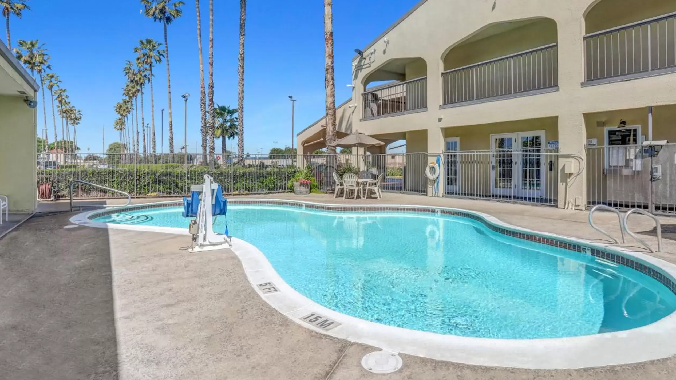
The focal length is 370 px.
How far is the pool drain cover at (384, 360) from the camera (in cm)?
243.0
